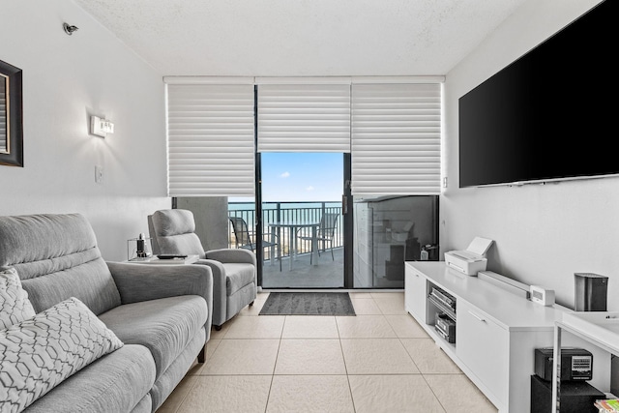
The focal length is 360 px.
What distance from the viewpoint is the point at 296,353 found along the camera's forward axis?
2.65 metres

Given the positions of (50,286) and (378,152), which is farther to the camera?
(378,152)

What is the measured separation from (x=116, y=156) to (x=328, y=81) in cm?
235

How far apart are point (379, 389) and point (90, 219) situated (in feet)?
7.85

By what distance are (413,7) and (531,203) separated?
1.65 m

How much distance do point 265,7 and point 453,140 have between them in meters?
2.34

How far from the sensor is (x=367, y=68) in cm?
388

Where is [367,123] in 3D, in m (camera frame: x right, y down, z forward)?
(0.67, -0.97, 4.21)

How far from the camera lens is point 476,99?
9.73 feet

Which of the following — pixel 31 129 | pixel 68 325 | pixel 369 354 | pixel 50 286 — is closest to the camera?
pixel 68 325

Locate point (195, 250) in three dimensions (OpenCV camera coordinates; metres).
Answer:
(-1.16, 0.45, 3.67)

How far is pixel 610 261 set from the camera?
1.83 m

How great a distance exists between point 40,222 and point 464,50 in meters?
3.64

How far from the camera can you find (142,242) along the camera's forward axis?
10.2 feet

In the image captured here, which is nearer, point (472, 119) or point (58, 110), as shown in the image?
point (58, 110)

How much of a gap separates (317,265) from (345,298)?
2.09 feet

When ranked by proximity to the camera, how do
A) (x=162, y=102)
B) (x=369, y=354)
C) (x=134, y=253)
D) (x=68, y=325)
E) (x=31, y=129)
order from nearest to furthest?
1. (x=68, y=325)
2. (x=31, y=129)
3. (x=369, y=354)
4. (x=134, y=253)
5. (x=162, y=102)

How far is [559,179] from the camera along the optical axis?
203 centimetres

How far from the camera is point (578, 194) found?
2.04 m

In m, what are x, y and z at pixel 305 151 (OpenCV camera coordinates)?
(-0.05, -0.64, 4.20)

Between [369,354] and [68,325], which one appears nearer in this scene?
[68,325]

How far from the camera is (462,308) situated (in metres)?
2.31

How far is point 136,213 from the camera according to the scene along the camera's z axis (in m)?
3.52
